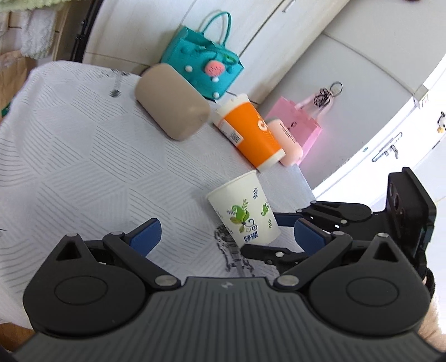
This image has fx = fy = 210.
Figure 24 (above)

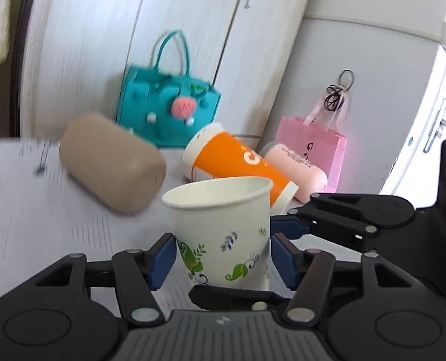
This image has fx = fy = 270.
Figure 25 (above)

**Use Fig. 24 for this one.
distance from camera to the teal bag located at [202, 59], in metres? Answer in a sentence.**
The range from the camera to the teal bag located at [202, 59] is 0.681 metres.

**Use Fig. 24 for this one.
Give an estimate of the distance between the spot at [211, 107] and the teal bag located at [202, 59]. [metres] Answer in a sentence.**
As the crow flies, the spot at [211, 107] to the teal bag located at [202, 59] is 0.368 metres.

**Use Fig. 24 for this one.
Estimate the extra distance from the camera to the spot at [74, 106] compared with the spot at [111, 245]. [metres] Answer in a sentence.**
The spot at [74, 106] sits deeper in the scene than the spot at [111, 245], by 0.144 metres.

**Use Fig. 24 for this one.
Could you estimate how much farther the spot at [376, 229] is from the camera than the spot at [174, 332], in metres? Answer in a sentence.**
The range offset of the spot at [376, 229] beyond the spot at [174, 332] is 0.134 metres.

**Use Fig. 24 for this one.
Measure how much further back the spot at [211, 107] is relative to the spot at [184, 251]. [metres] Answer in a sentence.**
From the viewpoint, the spot at [211, 107] is farther than the spot at [184, 251] by approximately 0.236 metres.

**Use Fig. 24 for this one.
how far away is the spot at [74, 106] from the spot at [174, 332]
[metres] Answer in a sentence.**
The distance separating the spot at [174, 332] and the spot at [74, 106] is roughly 0.299 metres.

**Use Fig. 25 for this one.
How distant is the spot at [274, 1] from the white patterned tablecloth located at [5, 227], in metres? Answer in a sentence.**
Between the white patterned tablecloth located at [5, 227] and the spot at [274, 1], the distance is 1.147 metres.

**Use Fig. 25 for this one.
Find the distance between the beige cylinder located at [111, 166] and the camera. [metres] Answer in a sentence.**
Looking through the camera, the beige cylinder located at [111, 166] is about 0.230 metres away.

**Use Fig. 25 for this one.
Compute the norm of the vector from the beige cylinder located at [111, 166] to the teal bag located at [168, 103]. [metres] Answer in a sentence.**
As the crow flies, the beige cylinder located at [111, 166] to the teal bag located at [168, 103] is 0.549 metres.

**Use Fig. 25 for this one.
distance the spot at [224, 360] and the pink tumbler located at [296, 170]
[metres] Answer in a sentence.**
The distance from the spot at [224, 360] to the pink tumbler located at [296, 170] is 0.373 metres.

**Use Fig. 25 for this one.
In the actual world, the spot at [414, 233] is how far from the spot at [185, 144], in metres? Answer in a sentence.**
In the real scene, the spot at [414, 233] and the spot at [185, 144] are separated by 0.765 metres, point to point.

